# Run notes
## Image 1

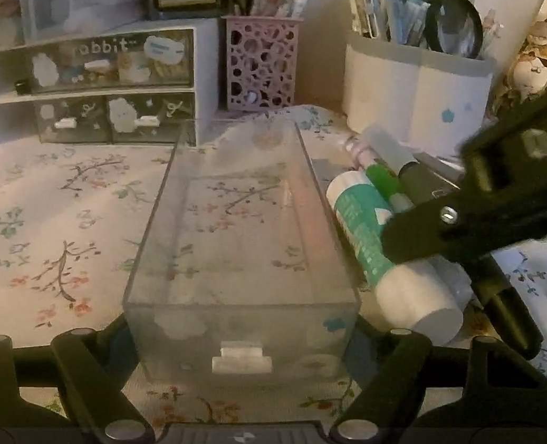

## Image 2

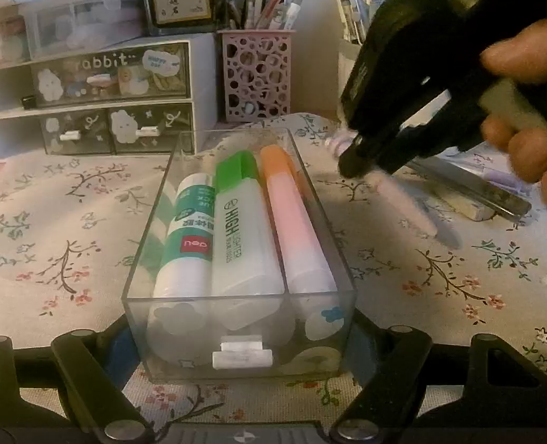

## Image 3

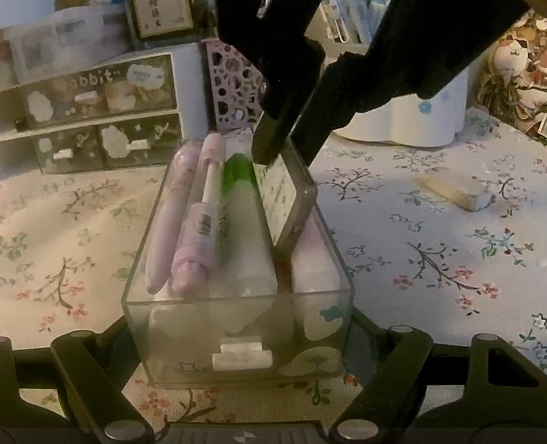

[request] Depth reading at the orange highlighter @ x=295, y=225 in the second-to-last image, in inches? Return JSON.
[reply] {"estimate_in": 5.7}
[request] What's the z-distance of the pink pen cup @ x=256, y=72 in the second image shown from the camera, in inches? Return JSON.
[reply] {"estimate_in": 14.5}
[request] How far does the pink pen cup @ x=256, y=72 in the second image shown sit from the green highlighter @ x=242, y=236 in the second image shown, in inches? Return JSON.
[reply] {"estimate_in": 10.8}
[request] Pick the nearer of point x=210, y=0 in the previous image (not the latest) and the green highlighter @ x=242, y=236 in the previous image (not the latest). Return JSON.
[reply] {"estimate": "green highlighter @ x=242, y=236 in the previous image (not the latest)"}
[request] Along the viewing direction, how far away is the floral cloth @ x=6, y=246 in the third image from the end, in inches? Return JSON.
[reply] {"estimate_in": 7.2}
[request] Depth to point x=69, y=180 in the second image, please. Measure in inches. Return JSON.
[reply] {"estimate_in": 10.4}
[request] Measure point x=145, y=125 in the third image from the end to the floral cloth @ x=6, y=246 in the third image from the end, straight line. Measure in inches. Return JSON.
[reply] {"estimate_in": 5.8}
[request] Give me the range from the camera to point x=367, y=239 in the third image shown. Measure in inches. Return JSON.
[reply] {"estimate_in": 8.4}
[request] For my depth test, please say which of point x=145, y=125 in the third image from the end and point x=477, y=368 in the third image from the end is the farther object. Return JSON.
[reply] {"estimate": "point x=145, y=125 in the third image from the end"}
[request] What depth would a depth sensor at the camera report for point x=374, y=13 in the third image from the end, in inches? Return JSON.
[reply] {"estimate_in": 10.7}
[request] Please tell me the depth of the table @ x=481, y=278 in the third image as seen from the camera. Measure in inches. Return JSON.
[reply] {"estimate_in": 6.9}
